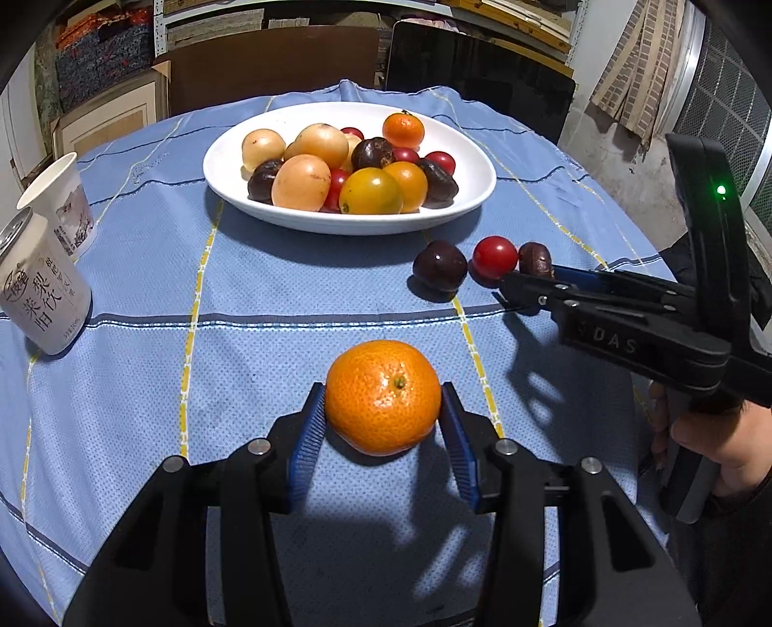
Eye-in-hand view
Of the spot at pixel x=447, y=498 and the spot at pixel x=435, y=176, the spot at pixel x=447, y=498 is lower.
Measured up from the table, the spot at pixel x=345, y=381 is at 3.6 cm.
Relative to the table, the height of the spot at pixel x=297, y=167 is 4.8 cm.
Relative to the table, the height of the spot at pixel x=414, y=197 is 2.8 cm.
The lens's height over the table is 13.6 cm.
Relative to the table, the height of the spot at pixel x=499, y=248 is 2.3 cm.
